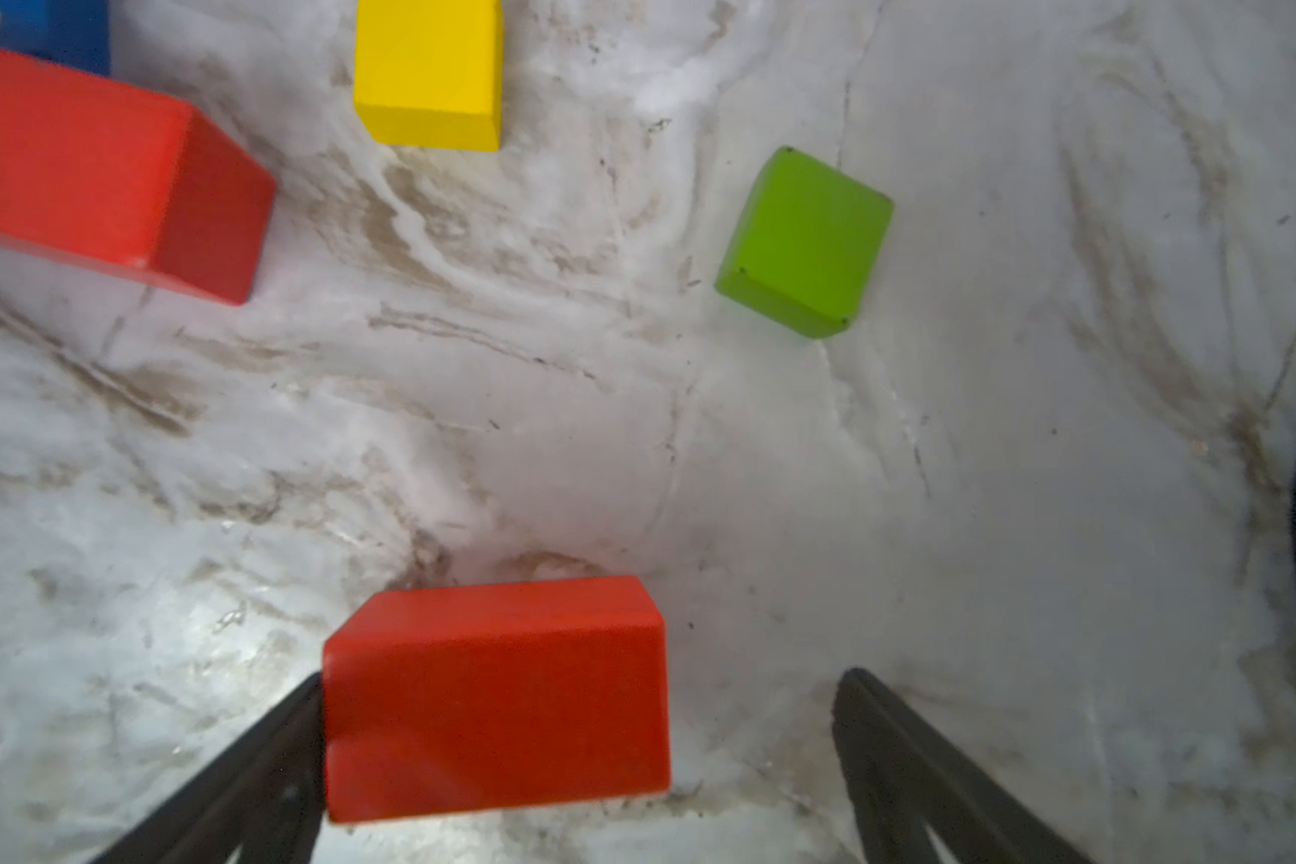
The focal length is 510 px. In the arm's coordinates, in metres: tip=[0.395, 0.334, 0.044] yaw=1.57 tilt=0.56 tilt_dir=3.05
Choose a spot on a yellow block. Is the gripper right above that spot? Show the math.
Yellow block: pixel (428, 13)
Where the gripper would land: (584, 698)
Offset right in the image ≈ -0.032 m
Offset up in the image ≈ 0.129 m
Image right, in the arm's axes = (cos(yaw), sin(yaw)) = (cos(1.57), sin(1.57)) = (0.001, 1.000)
Image up, in the arm's axes = (-sin(yaw), cos(yaw)) = (-1.000, 0.001)
Move = offset right * image right + offset up * image up = -0.032 * (0.001, 1.000) + 0.129 * (-1.000, 0.001) = (-0.129, -0.032) m
New position = tip + move = (0.395, 0.334) + (-0.129, -0.032) = (0.266, 0.302) m
Distance to move = sqrt((-0.129)^2 + (-0.032)^2) = 0.133 m
Lined up (within 0.02 m)? 0.133 >= 0.02, so no
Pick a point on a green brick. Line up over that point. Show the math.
Green brick: pixel (808, 236)
Where the gripper would land: (584, 698)
Offset right in the image ≈ 0.050 m
Offset up in the image ≈ 0.086 m
Image right, in the arm's axes = (cos(yaw), sin(yaw)) = (cos(1.57), sin(1.57)) = (0.001, 1.000)
Image up, in the arm's axes = (-sin(yaw), cos(yaw)) = (-1.000, 0.001)
Move = offset right * image right + offset up * image up = 0.050 * (0.001, 1.000) + 0.086 * (-1.000, 0.001) = (-0.086, 0.050) m
New position = tip + move = (0.395, 0.334) + (-0.086, 0.050) = (0.309, 0.384) m
Distance to move = sqrt((-0.086)^2 + 0.050^2) = 0.099 m
Lined up already (within 0.02 m)? 0.099 >= 0.02, so no
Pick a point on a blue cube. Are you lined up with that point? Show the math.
Blue cube: pixel (32, 7)
Where the gripper would land: (584, 698)
Offset right in the image ≈ -0.110 m
Offset up in the image ≈ 0.127 m
Image right, in the arm's axes = (cos(yaw), sin(yaw)) = (cos(1.57), sin(1.57)) = (0.001, 1.000)
Image up, in the arm's axes = (-sin(yaw), cos(yaw)) = (-1.000, 0.001)
Move = offset right * image right + offset up * image up = -0.110 * (0.001, 1.000) + 0.127 * (-1.000, 0.001) = (-0.127, -0.110) m
New position = tip + move = (0.395, 0.334) + (-0.127, -0.110) = (0.268, 0.224) m
Distance to move = sqrt((-0.127)^2 + (-0.110)^2) = 0.168 m
Lined up (within 0.02 m)? 0.168 >= 0.02, so no
